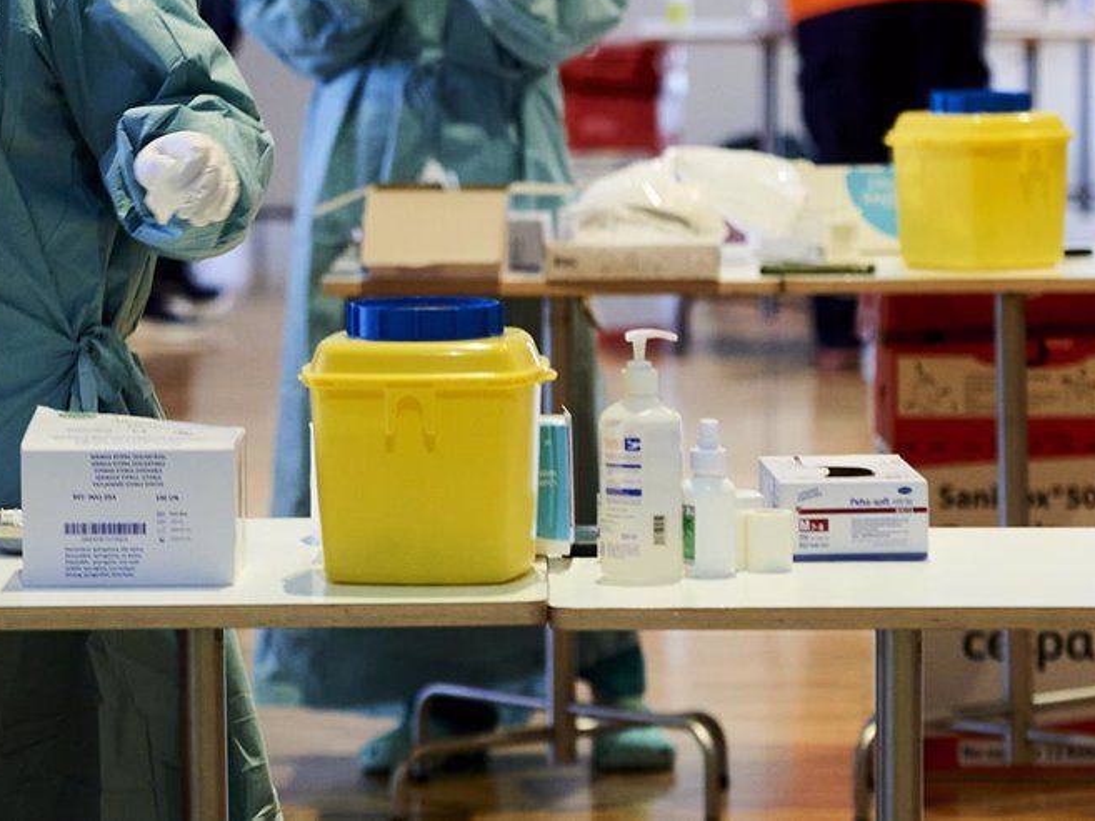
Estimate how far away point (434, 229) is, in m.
6.918
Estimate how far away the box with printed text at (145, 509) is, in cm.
417.2
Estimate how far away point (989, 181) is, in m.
6.762
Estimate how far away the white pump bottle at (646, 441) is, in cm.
423.0
